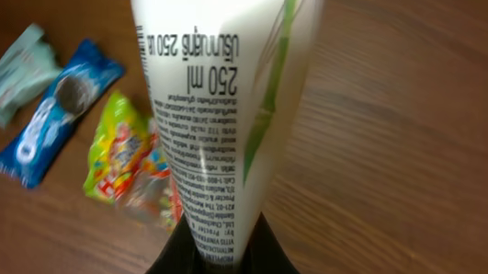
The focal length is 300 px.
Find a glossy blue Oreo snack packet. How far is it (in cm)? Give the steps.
Pixel: (91, 71)
Opposite edges: (11, 176), (103, 56)
Size in pixels = √((103 - 11)² + (176 - 56)²) = 151 px
True size ≈ 18.7 cm
Distance = focal length · true size / size in pixels = 300 · 18.7 / 151 = 37.2 cm
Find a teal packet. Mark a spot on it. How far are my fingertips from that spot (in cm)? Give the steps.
Where the fingertips would meet: pixel (221, 219), depth ≈ 9.5 cm
Teal packet: pixel (26, 71), depth ≈ 35.9 cm
Ahead = object depth - fingertip depth = 35.9 - 9.5 = 26.4 cm
Right of the fingertips ≈ -23.8 cm
Down from the fingertips ≈ -8.2 cm
Total distance = √(ahead² + right² + down²) = √(26.4² + (-23.8)² + (-8.2)²) = 36.5 cm
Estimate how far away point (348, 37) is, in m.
0.327
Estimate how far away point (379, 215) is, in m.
0.313
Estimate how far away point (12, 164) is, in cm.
35.9
